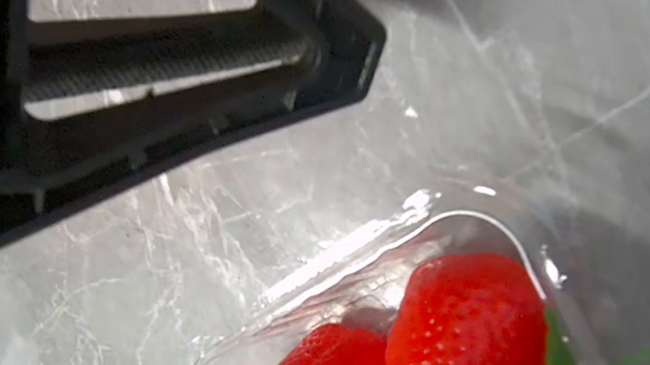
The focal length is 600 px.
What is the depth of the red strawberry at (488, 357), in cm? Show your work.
Real size ≈ 3.2 cm
Edges: (386, 363), (545, 354)
Apparent size = √((545 − 386)² + (363 − 354)²) = 159 px
Distance from the camera = focal length × real size ÷ apparent size = 600 × 3.2 ÷ 159 = 12.1 cm
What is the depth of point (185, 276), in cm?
19.5
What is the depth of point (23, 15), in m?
0.08
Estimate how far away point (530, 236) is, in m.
0.14
